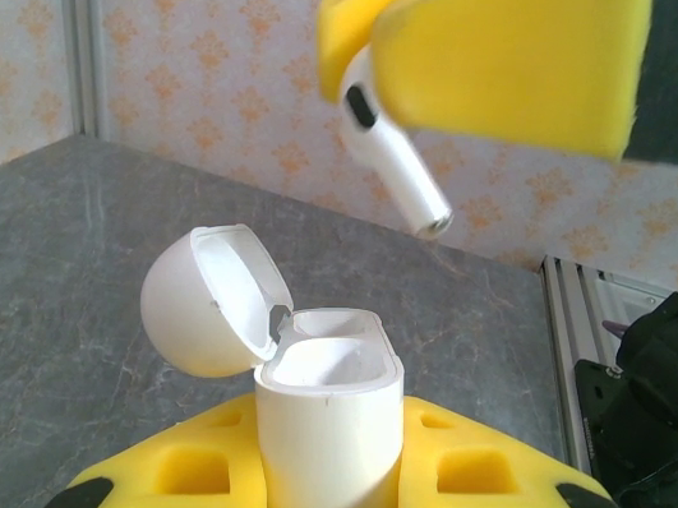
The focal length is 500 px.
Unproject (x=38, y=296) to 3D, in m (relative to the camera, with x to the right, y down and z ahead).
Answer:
(-0.276, 0.039, 0.453)

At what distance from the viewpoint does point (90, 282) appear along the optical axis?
1.584ft

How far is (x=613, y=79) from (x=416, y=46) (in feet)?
0.09

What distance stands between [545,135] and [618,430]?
425 mm

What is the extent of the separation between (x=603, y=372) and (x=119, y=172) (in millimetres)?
627

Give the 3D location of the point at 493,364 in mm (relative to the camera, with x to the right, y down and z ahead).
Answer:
(152, 108, 500)

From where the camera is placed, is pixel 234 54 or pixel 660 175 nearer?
pixel 660 175

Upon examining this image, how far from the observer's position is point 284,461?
65mm

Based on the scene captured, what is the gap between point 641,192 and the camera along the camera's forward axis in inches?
24.78

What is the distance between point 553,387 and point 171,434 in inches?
19.15

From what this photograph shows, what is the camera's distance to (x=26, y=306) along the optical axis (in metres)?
0.44

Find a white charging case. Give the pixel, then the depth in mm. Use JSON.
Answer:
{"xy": [330, 443], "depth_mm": 63}

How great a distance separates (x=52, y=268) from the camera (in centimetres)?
48.8

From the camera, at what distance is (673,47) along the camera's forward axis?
0.07 metres

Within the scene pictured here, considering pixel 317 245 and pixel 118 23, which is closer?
pixel 317 245

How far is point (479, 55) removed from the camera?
6.8 centimetres

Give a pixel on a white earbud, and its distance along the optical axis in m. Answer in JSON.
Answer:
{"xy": [393, 156], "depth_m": 0.072}

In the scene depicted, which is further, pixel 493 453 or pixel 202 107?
pixel 202 107

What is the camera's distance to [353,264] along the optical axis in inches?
23.48
